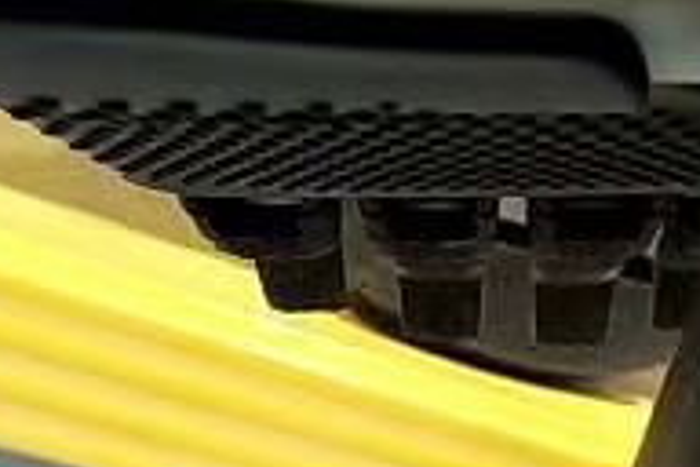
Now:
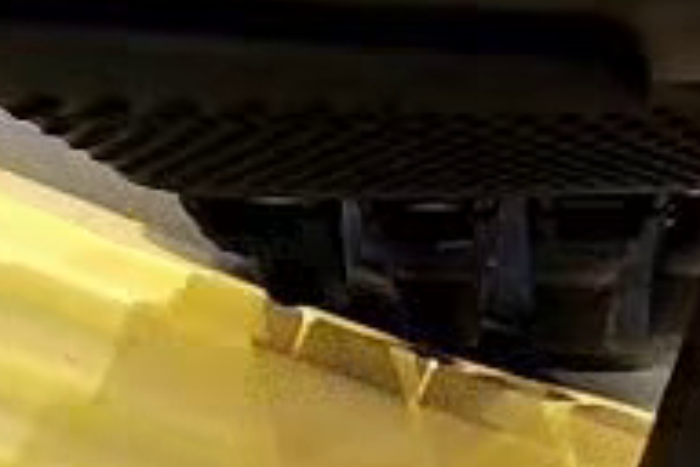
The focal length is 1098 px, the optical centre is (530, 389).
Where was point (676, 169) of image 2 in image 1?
on the gripper
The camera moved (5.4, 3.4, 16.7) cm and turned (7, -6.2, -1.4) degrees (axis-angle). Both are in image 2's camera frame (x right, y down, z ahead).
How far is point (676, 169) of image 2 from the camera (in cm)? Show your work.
In image 1: it moves with the camera, so can't triangulate
Depth ≈ 8.1 cm
